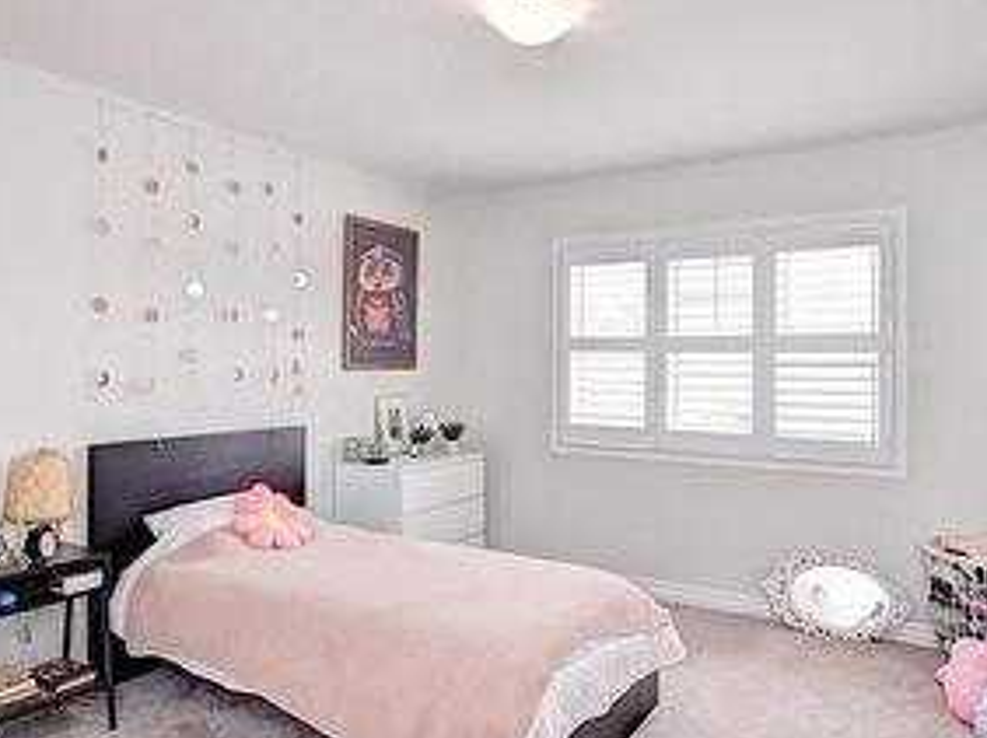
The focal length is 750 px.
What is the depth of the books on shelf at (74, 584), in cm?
263.2
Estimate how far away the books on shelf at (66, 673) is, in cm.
267.0
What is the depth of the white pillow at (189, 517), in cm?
319.1
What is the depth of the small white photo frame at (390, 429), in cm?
458.4
